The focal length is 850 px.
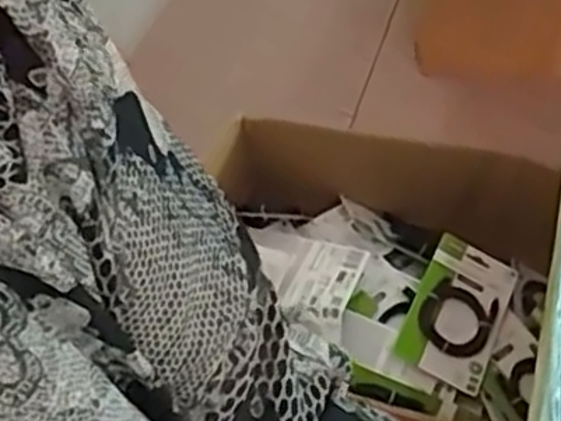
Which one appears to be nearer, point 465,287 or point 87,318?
point 87,318

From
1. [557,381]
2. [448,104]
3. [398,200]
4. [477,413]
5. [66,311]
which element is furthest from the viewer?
[448,104]

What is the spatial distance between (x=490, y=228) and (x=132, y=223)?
0.850 m

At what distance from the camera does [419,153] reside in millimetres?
997

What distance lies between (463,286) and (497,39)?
109.1 centimetres

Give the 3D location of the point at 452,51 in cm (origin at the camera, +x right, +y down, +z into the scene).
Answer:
(41.5, -38.4, 201.3)

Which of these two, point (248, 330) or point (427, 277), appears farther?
point (427, 277)

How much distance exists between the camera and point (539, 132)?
196.4 centimetres

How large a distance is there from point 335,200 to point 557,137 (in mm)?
1055

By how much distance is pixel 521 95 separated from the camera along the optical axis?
1944 mm

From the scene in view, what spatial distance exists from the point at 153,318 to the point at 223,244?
0.044m

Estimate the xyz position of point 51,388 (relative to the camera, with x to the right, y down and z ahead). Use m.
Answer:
(-0.060, 0.046, 0.232)

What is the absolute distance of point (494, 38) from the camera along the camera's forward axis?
75.28 inches

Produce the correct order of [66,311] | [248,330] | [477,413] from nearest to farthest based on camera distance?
1. [66,311]
2. [248,330]
3. [477,413]

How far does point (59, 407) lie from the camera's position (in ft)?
0.774

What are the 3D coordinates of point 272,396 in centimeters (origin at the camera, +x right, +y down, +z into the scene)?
(-0.3, 7.3, 34.4)

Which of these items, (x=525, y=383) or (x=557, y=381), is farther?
(x=525, y=383)

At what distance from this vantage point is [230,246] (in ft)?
1.048

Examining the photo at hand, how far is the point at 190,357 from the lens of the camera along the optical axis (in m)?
0.304

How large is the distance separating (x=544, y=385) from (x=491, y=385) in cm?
41.6

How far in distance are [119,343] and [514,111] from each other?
6.048 feet

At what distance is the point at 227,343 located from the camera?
0.319 m

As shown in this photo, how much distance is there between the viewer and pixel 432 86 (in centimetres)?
206.7
